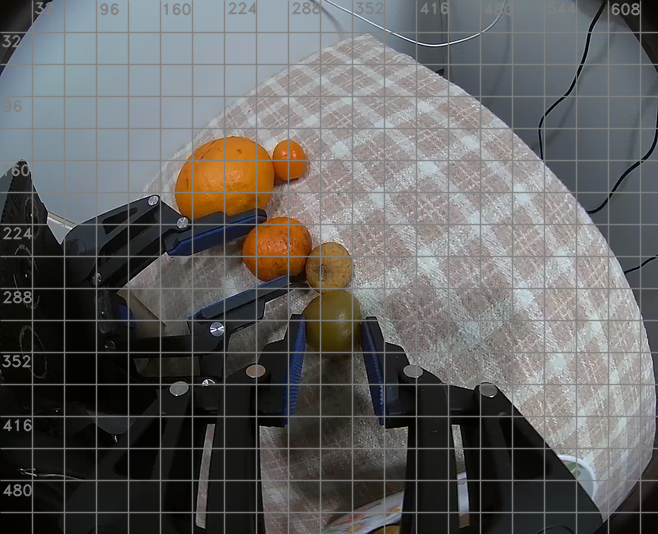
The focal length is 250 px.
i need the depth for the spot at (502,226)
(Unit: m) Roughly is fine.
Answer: 0.12 m
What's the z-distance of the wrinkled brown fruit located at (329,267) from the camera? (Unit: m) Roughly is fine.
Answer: 0.13 m
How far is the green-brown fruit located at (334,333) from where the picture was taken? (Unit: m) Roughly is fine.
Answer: 0.12 m
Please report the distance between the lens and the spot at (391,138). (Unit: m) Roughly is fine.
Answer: 0.16 m
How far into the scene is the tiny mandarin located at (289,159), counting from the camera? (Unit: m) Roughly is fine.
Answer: 0.16 m
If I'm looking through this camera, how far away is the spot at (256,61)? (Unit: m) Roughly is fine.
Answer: 0.21 m
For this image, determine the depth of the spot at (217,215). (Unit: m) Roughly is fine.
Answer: 0.13 m
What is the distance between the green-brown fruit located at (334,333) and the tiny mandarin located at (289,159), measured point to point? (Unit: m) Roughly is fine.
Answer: 0.11 m
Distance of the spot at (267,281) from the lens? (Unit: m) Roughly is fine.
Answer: 0.14 m
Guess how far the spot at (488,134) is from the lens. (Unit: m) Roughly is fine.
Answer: 0.14 m
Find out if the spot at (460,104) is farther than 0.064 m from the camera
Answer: yes
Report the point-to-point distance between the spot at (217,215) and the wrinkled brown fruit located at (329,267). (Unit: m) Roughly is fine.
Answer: 0.07 m
